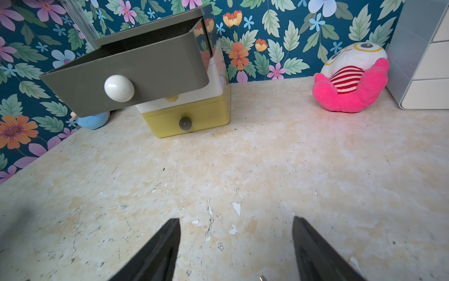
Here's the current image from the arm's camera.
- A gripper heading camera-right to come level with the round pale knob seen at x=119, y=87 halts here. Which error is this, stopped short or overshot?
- Overshot.
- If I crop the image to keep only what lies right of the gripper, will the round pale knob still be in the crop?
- No.
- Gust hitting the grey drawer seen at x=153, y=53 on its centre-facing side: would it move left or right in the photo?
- Left.
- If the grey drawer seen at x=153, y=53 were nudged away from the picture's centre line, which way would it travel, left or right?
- Left.
